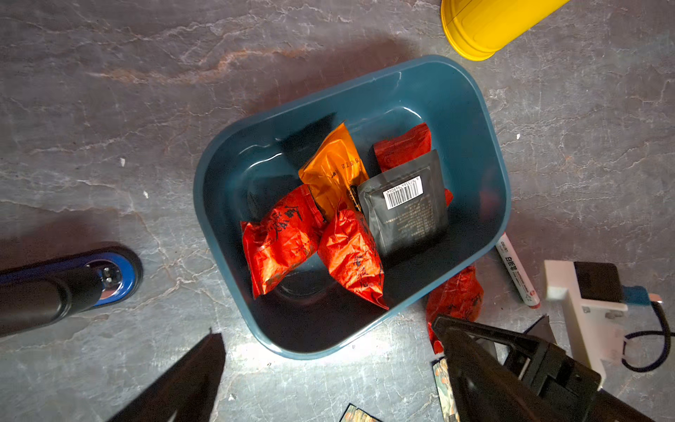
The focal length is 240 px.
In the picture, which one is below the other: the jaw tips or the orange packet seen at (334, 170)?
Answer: In the picture, the jaw tips are below the orange packet seen at (334, 170).
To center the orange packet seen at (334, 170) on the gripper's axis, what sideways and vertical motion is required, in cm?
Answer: Move the gripper 0.1 centimetres to the left and 2.5 centimetres up.
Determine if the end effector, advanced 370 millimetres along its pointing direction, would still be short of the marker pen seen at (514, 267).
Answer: no
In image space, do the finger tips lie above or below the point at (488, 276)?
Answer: The finger tips appear below the point at (488, 276) in the 2D image.
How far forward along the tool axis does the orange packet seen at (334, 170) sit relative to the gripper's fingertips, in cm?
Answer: 12.8 centimetres forward.
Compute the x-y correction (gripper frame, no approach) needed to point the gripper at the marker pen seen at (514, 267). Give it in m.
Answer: In gripper coordinates, pointing the fingers straight at the marker pen seen at (514, 267) calls for a shift of 0.218 metres to the right and 0.100 metres down.
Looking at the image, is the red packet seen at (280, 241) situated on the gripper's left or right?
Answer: Confirmed: left.
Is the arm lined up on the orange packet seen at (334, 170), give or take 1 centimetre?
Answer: no
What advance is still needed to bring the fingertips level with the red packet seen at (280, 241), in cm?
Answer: About 8.8 centimetres, forward only.
